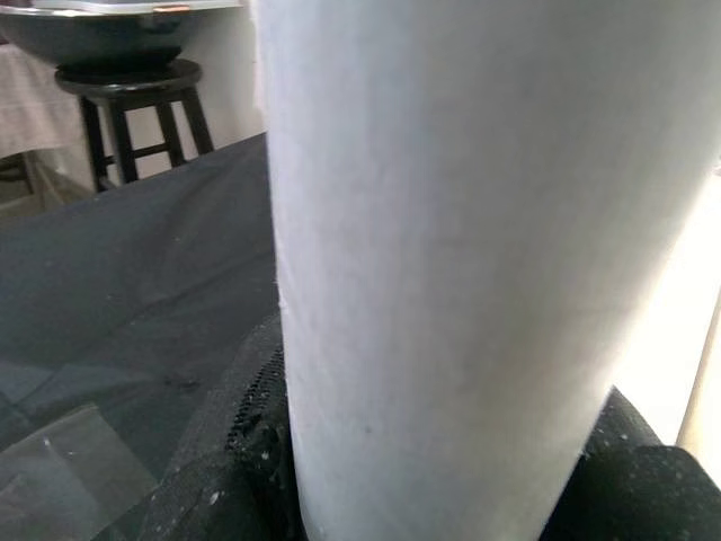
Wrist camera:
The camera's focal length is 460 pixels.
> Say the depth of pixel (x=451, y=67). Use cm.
approx. 3.9 centimeters
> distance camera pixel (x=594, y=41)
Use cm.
approx. 3.9 centimeters
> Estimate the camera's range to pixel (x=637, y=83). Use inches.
approx. 1.6 inches
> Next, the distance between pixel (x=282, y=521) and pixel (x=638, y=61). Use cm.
approx. 6.6 centimeters
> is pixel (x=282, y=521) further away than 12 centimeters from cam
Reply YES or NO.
NO
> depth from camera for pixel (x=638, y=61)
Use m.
approx. 0.040 meters
